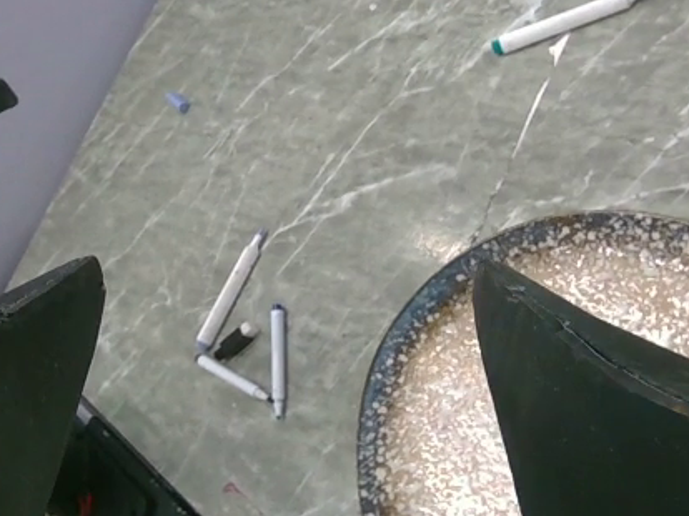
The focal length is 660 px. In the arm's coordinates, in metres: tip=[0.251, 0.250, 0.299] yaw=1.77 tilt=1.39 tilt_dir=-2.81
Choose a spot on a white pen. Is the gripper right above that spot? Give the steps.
White pen: at (240, 273)
Spot straight below the gripper: (605, 424)
Error right in the image ≈ -0.260 m
Error up in the image ≈ 0.138 m
Image right, in the arm's axes = (cos(yaw), sin(yaw)) = (cos(1.77), sin(1.77)) = (-0.198, 0.980)
Image up, in the arm's axes = (-sin(yaw), cos(yaw)) = (-0.980, -0.198)
Move = error right × image right + error up × image up = -0.260 × (-0.198, 0.980) + 0.138 × (-0.980, -0.198) = (-0.084, -0.282) m
New position = tip + move = (0.251, 0.250) + (-0.084, -0.282) = (0.167, -0.032) m
Distance to move = √((-0.084)² + (-0.282)²) = 0.294 m
Lined up (within 0.02 m)? 0.294 ≥ 0.02, so no
